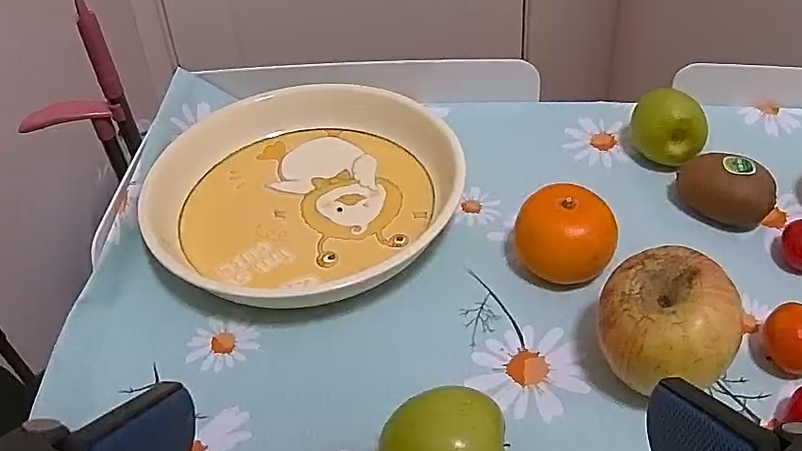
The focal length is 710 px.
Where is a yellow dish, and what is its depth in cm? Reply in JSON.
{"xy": [166, 188], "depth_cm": 43.4}
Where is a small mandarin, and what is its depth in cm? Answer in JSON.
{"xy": [796, 339], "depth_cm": 32.2}
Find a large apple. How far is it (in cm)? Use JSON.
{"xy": [669, 320], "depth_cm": 30.0}
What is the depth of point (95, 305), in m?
0.369
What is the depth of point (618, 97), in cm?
143.8
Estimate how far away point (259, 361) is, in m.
0.362
